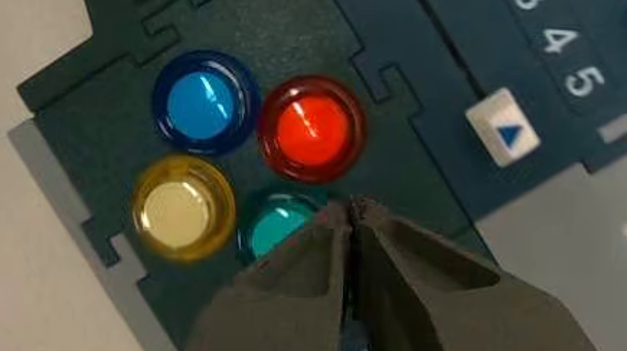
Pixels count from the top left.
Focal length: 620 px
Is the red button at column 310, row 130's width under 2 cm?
no
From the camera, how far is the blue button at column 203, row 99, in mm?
about 178 mm
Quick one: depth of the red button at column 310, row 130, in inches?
about 7.0 in
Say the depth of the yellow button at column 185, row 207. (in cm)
about 18.1 cm
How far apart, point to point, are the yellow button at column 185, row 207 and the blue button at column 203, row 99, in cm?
about 3.3 cm
